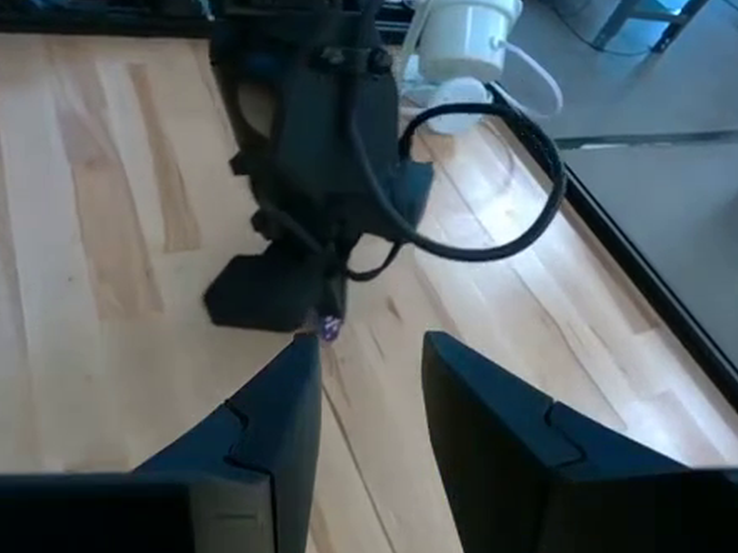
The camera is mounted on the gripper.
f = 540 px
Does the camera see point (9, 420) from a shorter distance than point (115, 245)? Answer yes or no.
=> Yes
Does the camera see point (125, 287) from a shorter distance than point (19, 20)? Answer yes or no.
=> Yes
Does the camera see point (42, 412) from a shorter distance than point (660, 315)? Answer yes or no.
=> Yes
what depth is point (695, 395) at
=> I'd estimate 50.1 cm.
